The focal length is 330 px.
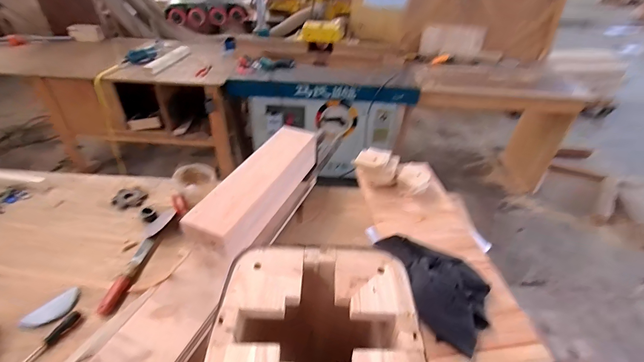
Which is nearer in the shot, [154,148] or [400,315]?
[400,315]

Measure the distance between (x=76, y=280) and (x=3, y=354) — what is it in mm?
229

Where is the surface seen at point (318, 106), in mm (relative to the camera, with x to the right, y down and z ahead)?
(-21, -437, 1953)

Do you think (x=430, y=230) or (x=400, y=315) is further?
(x=430, y=230)

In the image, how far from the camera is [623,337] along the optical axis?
4.866ft

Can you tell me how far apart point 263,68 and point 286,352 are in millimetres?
1674

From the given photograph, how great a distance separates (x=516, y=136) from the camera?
233.8 cm

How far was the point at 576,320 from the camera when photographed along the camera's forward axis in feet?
5.192

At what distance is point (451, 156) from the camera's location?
2602 mm

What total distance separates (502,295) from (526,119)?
6.315 feet

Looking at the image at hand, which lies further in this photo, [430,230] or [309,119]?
[309,119]

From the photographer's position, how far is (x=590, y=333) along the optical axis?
1537 millimetres

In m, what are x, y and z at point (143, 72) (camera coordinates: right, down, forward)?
(-1.066, -0.648, 1.976)

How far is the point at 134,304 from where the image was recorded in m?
0.743

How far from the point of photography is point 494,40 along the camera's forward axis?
214.5cm

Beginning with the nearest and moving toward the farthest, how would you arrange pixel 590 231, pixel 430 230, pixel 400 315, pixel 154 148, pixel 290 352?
pixel 400 315 → pixel 290 352 → pixel 430 230 → pixel 590 231 → pixel 154 148

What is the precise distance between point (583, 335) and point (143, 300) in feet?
6.119

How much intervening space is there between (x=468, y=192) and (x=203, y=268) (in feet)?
7.071

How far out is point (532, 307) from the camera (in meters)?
1.682

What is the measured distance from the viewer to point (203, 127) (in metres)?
2.112

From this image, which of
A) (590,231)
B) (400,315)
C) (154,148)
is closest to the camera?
(400,315)

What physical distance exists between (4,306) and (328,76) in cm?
184.6

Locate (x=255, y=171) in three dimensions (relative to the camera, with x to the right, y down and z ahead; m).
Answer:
(-0.182, -0.027, 0.910)
